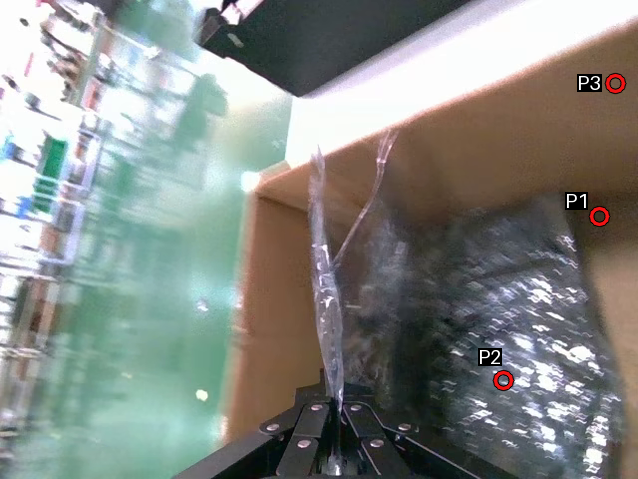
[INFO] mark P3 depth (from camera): 151 mm.
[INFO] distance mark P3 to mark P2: 180 mm.
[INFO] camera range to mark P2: 248 mm.
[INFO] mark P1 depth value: 244 mm.
